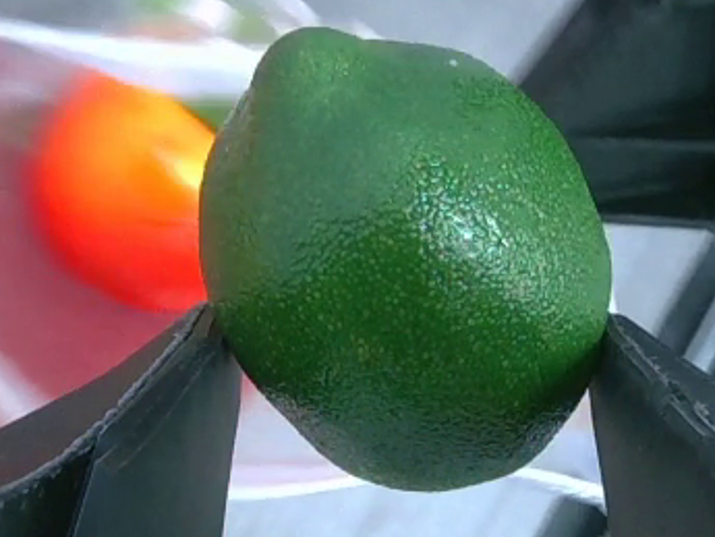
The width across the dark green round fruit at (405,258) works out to 62 mm.
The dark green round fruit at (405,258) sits 107 mm from the camera.
